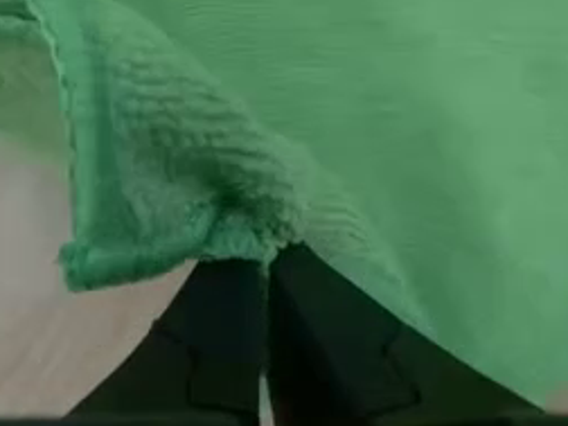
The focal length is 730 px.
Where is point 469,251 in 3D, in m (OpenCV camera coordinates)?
(0.043, 0.009, 0.181)

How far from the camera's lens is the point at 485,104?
7.15 inches

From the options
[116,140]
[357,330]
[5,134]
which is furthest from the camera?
[5,134]

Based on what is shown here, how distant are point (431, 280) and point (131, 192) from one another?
9.3 centimetres

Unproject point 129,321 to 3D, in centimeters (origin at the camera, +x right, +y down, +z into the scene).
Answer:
(-3.6, 2.5, 16.9)

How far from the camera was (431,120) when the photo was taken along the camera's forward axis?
7.05 inches

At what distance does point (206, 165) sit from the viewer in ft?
0.37

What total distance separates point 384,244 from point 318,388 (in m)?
0.10

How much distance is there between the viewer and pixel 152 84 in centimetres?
10.8

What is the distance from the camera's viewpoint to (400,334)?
7.6cm

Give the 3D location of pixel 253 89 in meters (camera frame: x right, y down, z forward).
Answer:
(-0.007, -0.029, 0.171)

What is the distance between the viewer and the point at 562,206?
18.5 cm

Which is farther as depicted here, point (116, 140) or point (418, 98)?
point (418, 98)

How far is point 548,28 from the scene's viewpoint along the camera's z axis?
18.4 centimetres

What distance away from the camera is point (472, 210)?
0.18m

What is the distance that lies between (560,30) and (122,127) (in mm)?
125

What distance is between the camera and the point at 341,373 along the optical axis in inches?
2.70

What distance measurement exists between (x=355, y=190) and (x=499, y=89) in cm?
4.4

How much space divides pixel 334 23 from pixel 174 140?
3.14 inches

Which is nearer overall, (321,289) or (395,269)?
(321,289)

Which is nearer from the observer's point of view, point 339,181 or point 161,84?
point 161,84

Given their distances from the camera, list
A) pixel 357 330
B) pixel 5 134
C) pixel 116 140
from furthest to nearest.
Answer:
pixel 5 134 → pixel 116 140 → pixel 357 330

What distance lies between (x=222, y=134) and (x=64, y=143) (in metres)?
0.07
